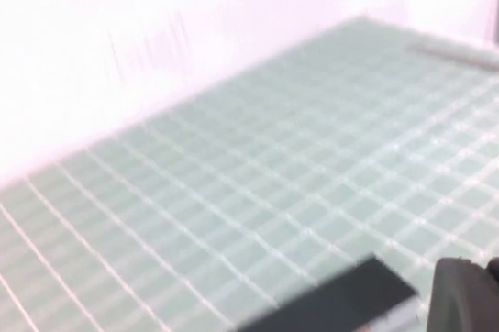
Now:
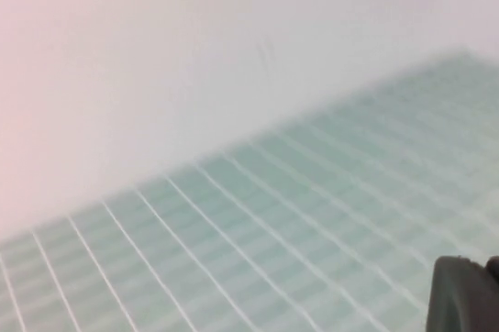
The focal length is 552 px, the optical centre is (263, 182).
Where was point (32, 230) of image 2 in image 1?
out of view
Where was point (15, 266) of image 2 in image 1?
out of view
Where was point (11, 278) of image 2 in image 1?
out of view
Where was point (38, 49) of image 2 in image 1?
out of view
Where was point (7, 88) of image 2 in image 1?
out of view
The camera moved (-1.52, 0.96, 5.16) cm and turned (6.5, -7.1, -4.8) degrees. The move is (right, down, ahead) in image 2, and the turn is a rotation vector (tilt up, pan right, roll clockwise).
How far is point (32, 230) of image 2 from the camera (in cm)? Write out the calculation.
Same point in image 1: out of view, so can't triangulate
Estimated depth ≈ 74.2 cm
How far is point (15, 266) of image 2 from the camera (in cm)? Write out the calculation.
Same point in image 1: out of view, so can't triangulate
Estimated depth ≈ 67.8 cm
